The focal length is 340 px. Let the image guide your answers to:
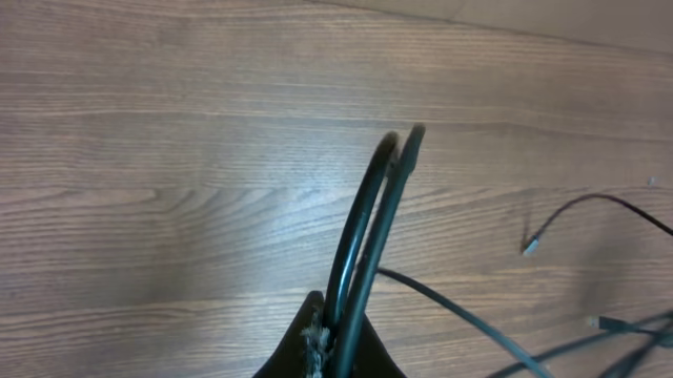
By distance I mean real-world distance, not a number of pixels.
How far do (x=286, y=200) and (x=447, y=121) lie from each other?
0.852 ft

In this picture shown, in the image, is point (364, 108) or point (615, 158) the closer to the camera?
point (364, 108)

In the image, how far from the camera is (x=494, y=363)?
1.532 ft

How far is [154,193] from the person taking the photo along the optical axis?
375 mm

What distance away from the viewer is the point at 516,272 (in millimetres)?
495

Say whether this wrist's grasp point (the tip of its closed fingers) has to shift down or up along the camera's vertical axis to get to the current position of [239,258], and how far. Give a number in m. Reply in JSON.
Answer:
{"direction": "down", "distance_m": 0.046}

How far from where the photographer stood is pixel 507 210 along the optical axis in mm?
503

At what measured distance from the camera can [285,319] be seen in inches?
15.66

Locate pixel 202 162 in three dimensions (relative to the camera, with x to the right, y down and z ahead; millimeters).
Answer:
(-156, -32, 394)

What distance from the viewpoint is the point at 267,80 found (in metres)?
0.43

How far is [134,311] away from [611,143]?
0.75 meters

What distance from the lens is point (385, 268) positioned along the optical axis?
440 millimetres

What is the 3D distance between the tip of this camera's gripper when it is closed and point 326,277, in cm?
33.0

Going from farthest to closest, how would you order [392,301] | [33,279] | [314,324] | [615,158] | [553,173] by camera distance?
[615,158] > [553,173] > [392,301] > [33,279] > [314,324]

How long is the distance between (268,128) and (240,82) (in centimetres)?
6.6

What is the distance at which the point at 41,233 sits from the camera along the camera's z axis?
0.34 meters

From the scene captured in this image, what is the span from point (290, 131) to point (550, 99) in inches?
17.08

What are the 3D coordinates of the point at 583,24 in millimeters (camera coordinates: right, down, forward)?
(395, -266, 544)

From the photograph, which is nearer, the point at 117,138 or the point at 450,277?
the point at 117,138

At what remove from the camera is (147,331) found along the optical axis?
0.36 m

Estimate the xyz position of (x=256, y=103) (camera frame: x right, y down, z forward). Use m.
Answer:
(-0.100, -0.106, 0.420)

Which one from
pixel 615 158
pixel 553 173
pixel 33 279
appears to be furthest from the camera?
pixel 615 158

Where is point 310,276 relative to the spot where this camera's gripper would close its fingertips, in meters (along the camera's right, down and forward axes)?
(-0.031, 0.071, 0.316)

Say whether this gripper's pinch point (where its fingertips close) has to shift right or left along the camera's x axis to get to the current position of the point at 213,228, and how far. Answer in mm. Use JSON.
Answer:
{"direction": "left", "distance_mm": 140}

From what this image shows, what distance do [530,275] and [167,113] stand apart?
537 millimetres

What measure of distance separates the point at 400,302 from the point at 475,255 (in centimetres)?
13.2
